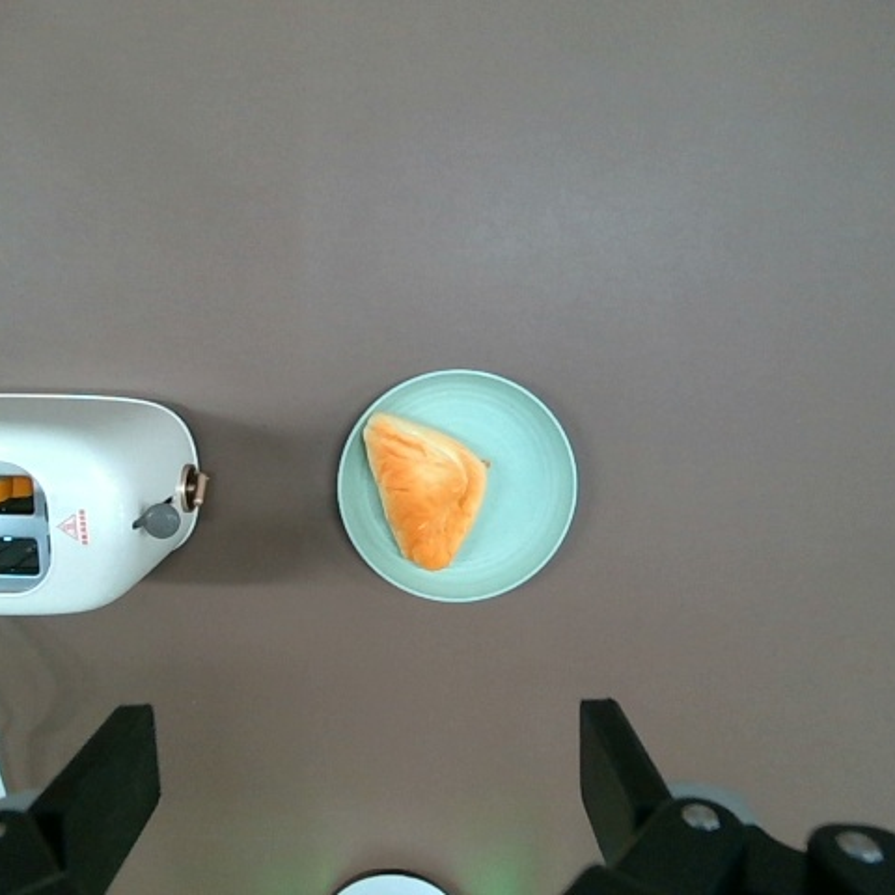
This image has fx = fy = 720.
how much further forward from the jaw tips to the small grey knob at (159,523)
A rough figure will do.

approximately 318mm

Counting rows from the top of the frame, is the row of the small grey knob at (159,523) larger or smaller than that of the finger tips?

smaller

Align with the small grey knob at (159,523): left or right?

left

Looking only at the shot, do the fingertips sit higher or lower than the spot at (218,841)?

higher

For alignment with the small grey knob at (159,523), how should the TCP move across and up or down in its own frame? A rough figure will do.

left 165mm, down 37mm

